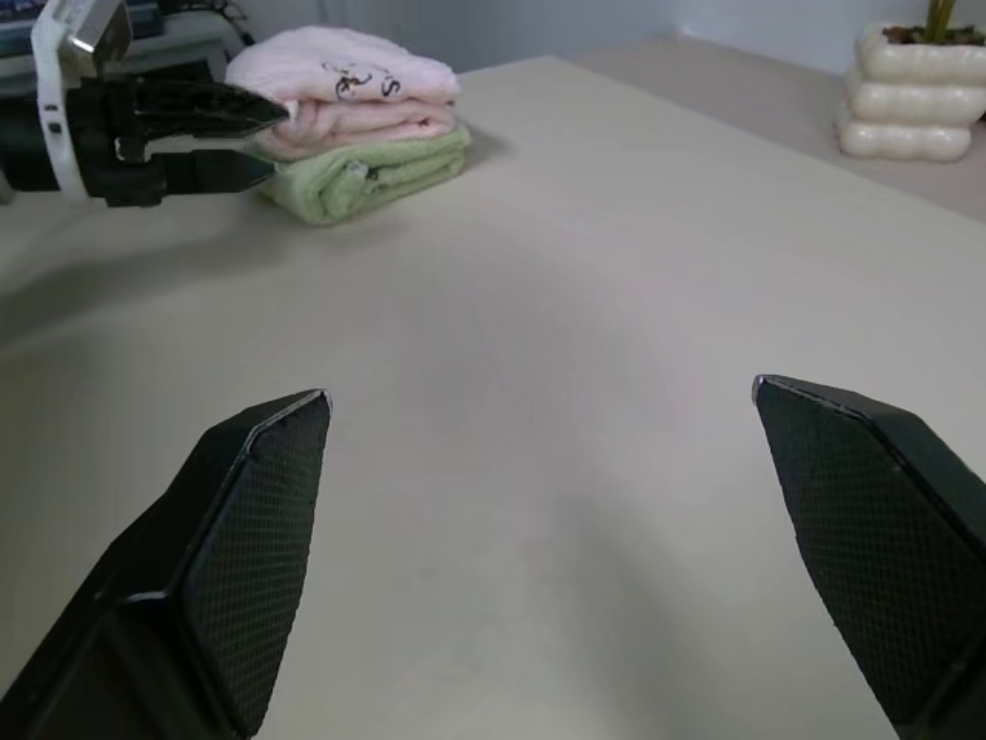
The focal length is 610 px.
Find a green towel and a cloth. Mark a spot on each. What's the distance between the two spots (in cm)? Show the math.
Green towel: at (327, 188), depth ≈ 42.1 cm
Cloth: at (355, 88), depth ≈ 42.3 cm
Offset in the image plane ≈ 7.3 cm
Depth offset = 42.3 − 42.1 = 0.2 cm
Total distance = √(offset in the image plane² + depth offset²) = √(7.3² + 0.2²) = 7.3 cm
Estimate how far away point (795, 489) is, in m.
0.089
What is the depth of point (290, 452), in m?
0.082
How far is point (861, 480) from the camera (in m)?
0.073
